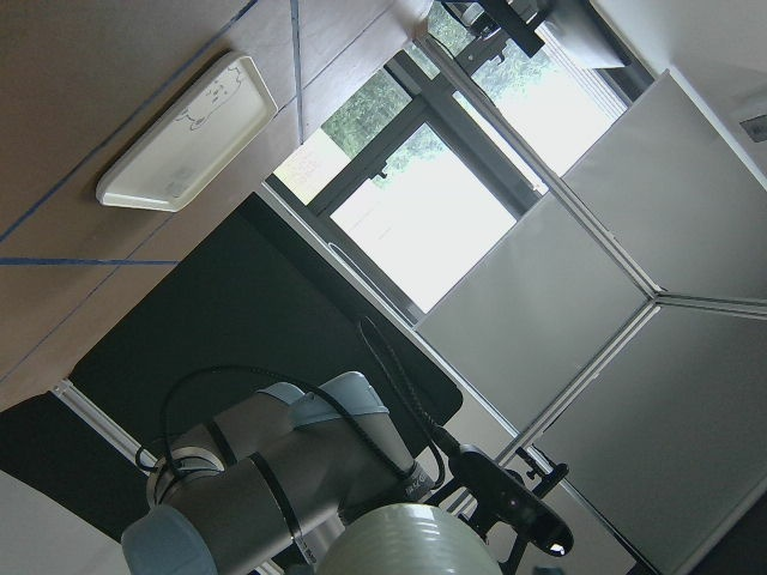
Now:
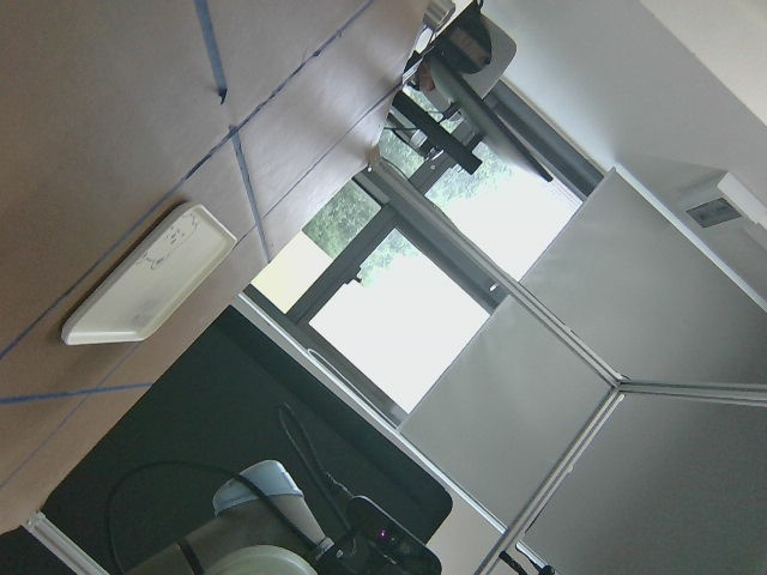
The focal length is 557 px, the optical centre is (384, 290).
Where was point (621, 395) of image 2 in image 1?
[657, 308]
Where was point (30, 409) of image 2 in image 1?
[62, 273]
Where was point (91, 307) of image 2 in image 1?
[128, 164]
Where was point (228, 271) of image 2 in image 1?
[263, 146]
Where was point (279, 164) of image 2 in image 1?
[330, 21]
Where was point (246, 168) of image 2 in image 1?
[297, 18]
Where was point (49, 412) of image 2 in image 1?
[80, 280]
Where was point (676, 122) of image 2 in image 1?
[747, 20]
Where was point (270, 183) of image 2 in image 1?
[317, 44]
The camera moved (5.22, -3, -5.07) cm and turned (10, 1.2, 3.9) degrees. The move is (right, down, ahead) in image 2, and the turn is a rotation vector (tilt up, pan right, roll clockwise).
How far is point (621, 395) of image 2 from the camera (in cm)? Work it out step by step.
In image 1: (657, 308)
Lens distortion: small
Without the rotation = (657, 308) rotated by (-10, -1.2, -3.9) degrees = (651, 388)
Shift in x = 651 − 621 = 30 px
Pixels from centre = 651 − 384 = 267 px
Depth = (focal length × move right − pixels from centre × move ahead) / shift = (557 × 5.22 − 267 × (-5.07)) / 30 = (2907.54 − (-1353.69)) / 30 = 4261.23 / 30 = 142.0 cm
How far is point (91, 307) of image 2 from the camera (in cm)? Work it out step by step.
In image 1: (128, 164)
Lens distortion: small
Without the rotation = (128, 164) rotated by (-10, -1.2, -3.9) degrees = (115, 280)
Shift in y = 280 − 307 = -27 px
Pixels from centre = 280 − 290 = -10 px
Depth = (focal length × move down − pixels from centre × move ahead) / shift = (557 × (-3) − (-10) × (-5.07)) / (-27) = (-1671 − 50.7) / (-27) = -1721.7 / (-27) = 63.8 cm
